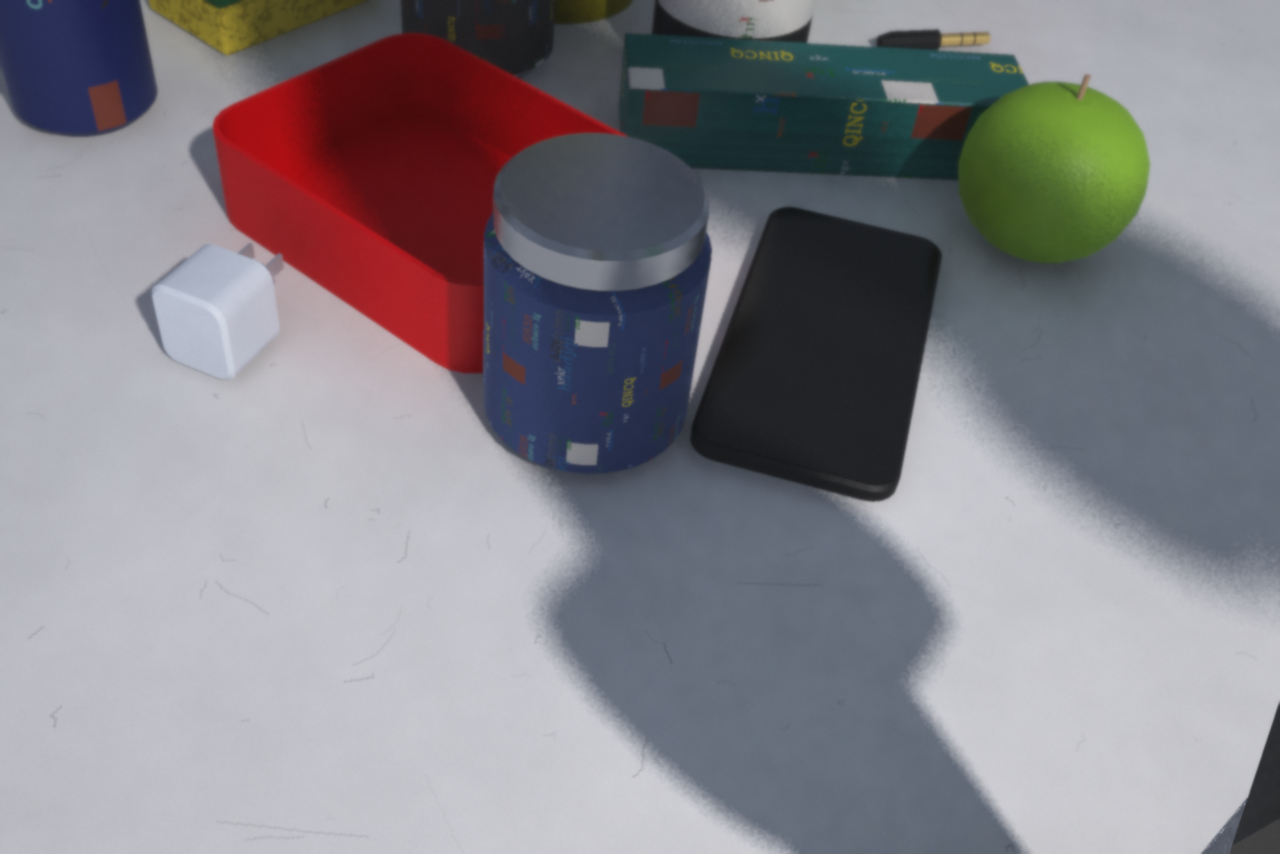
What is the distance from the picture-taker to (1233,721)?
394mm

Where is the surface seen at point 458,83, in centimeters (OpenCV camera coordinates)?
(-8.0, -15.1, 56.8)

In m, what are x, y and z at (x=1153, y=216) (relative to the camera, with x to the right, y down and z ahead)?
(0.234, -0.096, 0.588)

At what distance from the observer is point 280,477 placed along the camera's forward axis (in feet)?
1.411

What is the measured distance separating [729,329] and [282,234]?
0.581ft

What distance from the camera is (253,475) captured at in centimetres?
43.0

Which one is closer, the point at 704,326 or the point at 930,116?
the point at 704,326

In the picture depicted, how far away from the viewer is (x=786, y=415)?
1.512 ft

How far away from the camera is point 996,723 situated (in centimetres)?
38.6

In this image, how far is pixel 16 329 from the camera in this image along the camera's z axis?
0.469m

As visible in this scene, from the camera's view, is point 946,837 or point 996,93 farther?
point 996,93

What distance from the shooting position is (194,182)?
54.2cm

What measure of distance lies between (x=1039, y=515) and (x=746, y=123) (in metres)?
0.222

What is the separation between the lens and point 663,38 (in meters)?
0.583

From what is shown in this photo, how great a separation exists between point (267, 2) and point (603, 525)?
34.3 cm

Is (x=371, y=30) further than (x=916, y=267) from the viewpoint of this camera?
Yes

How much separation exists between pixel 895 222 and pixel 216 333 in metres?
0.292
